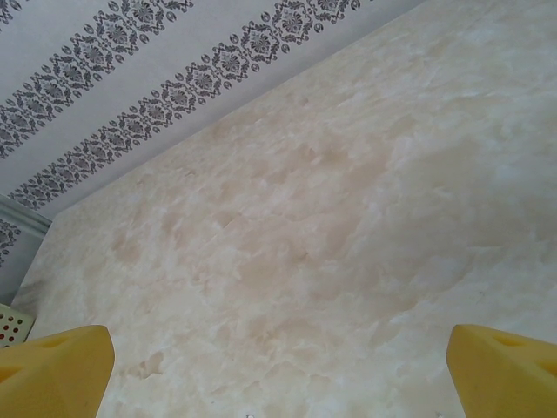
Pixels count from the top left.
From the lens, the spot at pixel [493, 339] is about 0.079 metres away.
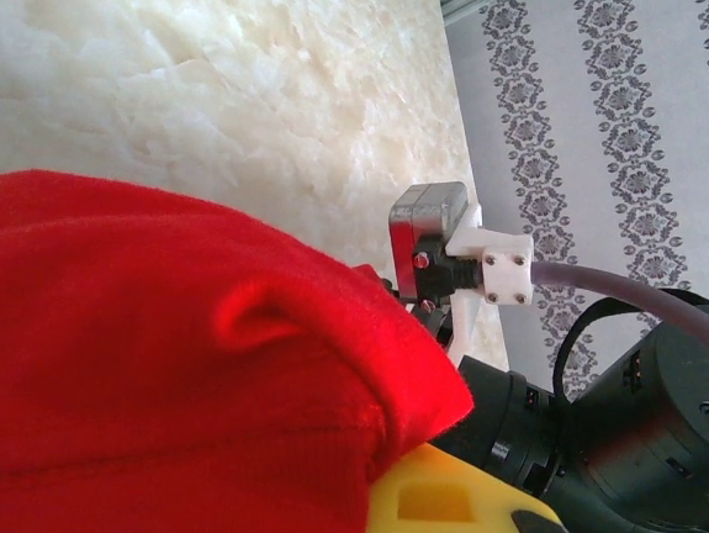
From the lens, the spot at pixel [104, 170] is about 0.278 metres away.
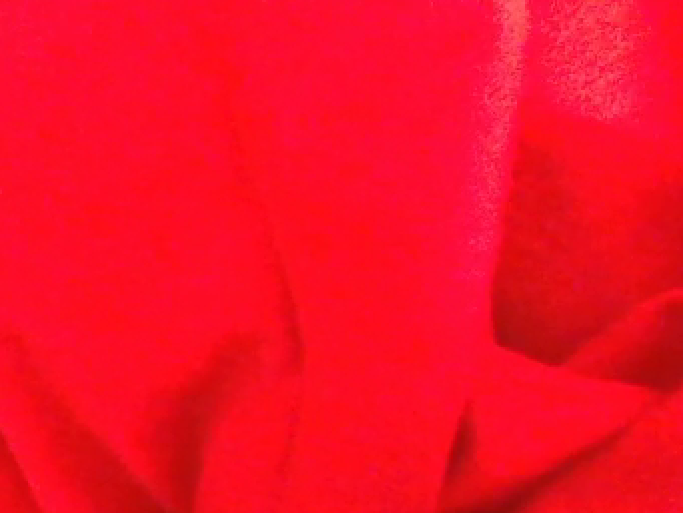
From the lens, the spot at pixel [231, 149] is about 0.072 metres away.
